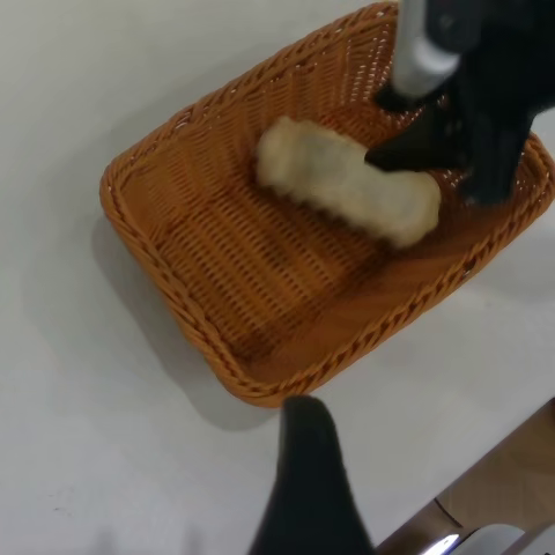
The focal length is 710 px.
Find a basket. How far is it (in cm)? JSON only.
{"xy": [162, 278], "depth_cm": 43.0}
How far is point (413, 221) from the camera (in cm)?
51.1
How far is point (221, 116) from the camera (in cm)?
48.0
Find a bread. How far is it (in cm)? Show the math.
Location: (346, 183)
Endpoints: (259, 141), (437, 221)
Span in pixels = √((437 − 259)² + (221 − 141)²) = 195 px
True span ≈ 14.3 cm
Depth = focal length × true span ÷ span in pixels = 710 × 14.3 ÷ 195 = 52.1 cm
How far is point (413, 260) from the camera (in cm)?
52.1
